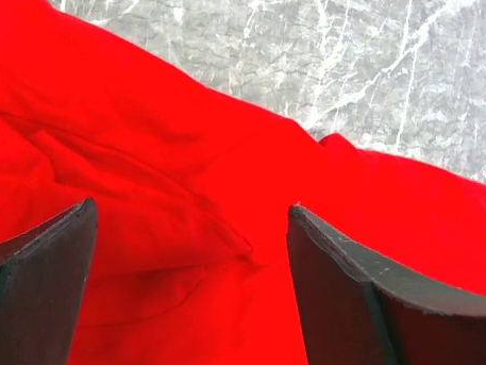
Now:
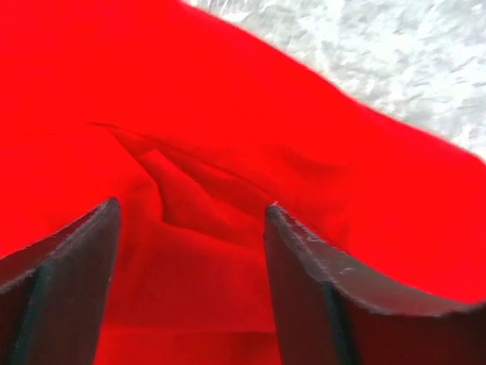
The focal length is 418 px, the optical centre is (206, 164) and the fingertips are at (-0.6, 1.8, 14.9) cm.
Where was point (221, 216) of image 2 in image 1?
[107, 182]
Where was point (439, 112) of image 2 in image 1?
[265, 93]
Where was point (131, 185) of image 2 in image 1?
[26, 162]
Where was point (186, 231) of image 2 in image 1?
[78, 196]
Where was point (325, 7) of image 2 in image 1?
[171, 15]
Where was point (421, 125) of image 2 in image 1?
[255, 103]
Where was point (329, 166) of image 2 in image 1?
[189, 137]
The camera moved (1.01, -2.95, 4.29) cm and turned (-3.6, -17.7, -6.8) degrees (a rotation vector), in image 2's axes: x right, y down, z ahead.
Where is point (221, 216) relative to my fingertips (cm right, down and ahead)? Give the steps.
Same point in image 1: (107, 182)
Lens distortion: small
Corrected for the turn = (107, 182) rotated by (3.6, 17.7, 6.8) degrees = (238, 151)
Parallax in y = 151 - 216 = -65 px
Pixels from centre = 151 - 164 = -13 px
Depth = (focal length * move down - pixels from centre * move ahead) / parallax = (418 * (-2.95) - (-13) * 4.29) / (-65) = (-1233.1 - (-55.77)) / (-65) = -1177.33 / (-65) = 18.1 cm
Right of the camera = (x - centre x) * depth / focal length = (221 - 206) * 18.1 / 418 = 0.6 cm
Down from the camera = (y - centre y) * depth / focal length = (216 - 164) * 18.1 / 418 = 2.3 cm
From the fingertips = (right, down, depth) - fingertips = (0.6, 2.3, 18.1) - (-0.6, 1.8, 14.9) = (1.2, 0.5, 3.2) cm
Would closing now pinch that exact spot? no
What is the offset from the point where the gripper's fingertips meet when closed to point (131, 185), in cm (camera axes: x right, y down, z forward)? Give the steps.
Same point in image 1: (26, 162)
Lens distortion: small
Corrected for the turn = (26, 162) rotated by (3.6, 17.7, 6.8) degrees = (167, 124)
Parallax in y = 124 - 185 = -61 px
Pixels from centre = 124 - 164 = -40 px
Depth = (focal length * move down - pixels from centre * move ahead) / parallax = (418 * (-2.95) - (-40) * 4.29) / (-61) = (-1233.1 - (-171.6)) / (-61) = -1061.5 / (-61) = 17.4 cm
Right of the camera = (x - centre x) * depth / focal length = (131 - 206) * 17.4 / 418 = -3.1 cm
Down from the camera = (y - centre y) * depth / focal length = (185 - 164) * 17.4 / 418 = 0.9 cm
From the fingertips = (right, down, depth) - fingertips = (-3.1, 0.9, 17.4) - (-0.6, 1.8, 14.9) = (-2.5, -0.9, 2.5) cm
Would closing now pinch that exact spot? no
